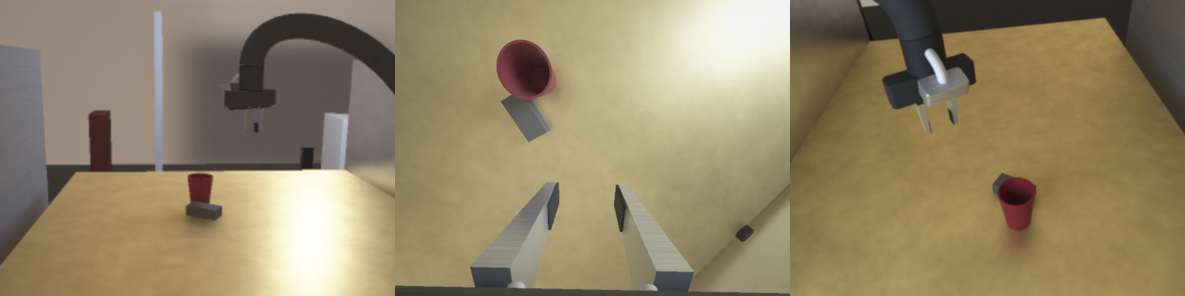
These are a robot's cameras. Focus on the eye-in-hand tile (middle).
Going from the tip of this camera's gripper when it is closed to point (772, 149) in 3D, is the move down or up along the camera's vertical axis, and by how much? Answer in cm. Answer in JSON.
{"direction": "up", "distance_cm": 2.8}

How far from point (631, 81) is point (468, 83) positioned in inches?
11.51

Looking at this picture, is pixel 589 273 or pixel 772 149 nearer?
pixel 772 149

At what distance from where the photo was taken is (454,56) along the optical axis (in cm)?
26.1

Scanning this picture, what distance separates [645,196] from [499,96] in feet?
1.195

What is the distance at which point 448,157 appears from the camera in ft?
1.025

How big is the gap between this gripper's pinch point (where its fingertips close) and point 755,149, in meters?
0.410

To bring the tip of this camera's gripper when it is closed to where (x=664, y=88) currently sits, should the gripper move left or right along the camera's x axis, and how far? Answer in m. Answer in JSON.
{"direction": "right", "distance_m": 0.138}

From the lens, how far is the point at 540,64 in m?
0.255

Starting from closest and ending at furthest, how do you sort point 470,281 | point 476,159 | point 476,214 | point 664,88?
point 664,88 < point 476,159 < point 476,214 < point 470,281

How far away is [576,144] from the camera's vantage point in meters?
0.311

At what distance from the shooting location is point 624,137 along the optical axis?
30.9 cm

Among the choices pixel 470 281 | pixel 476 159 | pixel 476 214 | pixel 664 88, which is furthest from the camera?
pixel 470 281

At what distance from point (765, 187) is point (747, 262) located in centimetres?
17.7

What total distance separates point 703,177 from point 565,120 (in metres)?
0.323

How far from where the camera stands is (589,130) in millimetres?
304

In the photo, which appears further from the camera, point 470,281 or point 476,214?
point 470,281

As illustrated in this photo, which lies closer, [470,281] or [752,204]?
[752,204]

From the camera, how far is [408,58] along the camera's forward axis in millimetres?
260

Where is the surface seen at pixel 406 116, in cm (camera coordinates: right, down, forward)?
(-34.8, -5.9, 28.8)

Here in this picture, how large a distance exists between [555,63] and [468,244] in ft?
1.526

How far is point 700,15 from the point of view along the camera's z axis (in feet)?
0.830

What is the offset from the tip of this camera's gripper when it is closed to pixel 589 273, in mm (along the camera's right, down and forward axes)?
(-6, 310, 308)

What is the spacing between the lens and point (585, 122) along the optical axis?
299 mm

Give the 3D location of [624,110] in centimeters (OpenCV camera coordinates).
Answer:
(6.0, -7.2, 29.4)

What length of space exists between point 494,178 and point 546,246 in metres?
0.213

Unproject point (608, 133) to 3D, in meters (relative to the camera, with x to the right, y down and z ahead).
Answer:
(0.033, -0.029, 0.306)
